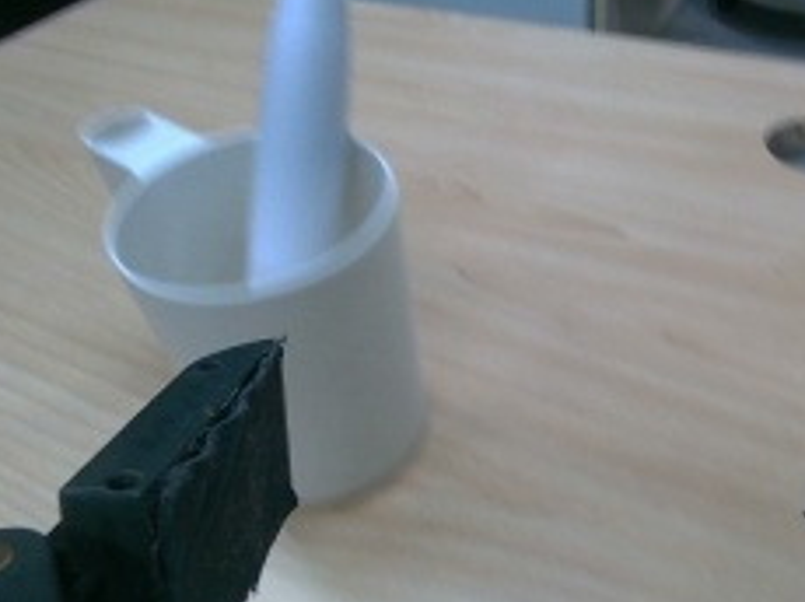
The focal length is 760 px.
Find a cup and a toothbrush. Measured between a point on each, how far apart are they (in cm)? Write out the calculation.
Cup: at (327, 320), depth ≈ 20.6 cm
Toothbrush: at (299, 110), depth ≈ 22.2 cm
Offset in the image plane ≈ 6.3 cm
Depth offset = 22.2 - 20.6 = 1.6 cm
Distance = √(offset in the image plane² + depth offset²) = √(6.3² + 1.6²) = 6.5 cm
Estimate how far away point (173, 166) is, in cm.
22.1
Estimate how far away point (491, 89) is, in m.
0.436
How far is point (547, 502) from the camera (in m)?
0.241
